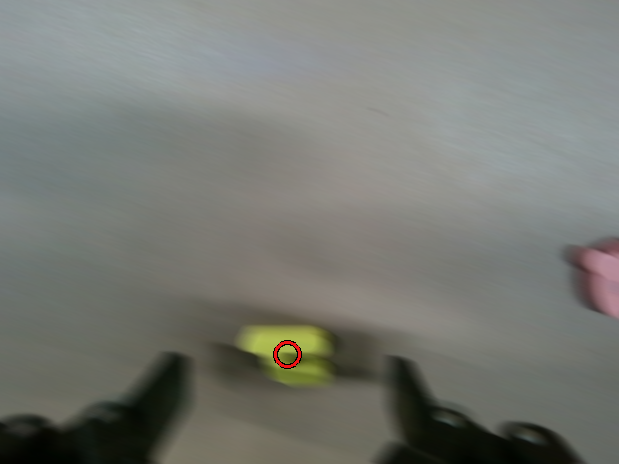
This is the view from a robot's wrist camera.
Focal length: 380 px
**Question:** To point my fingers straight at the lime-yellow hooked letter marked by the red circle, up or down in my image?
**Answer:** Up.

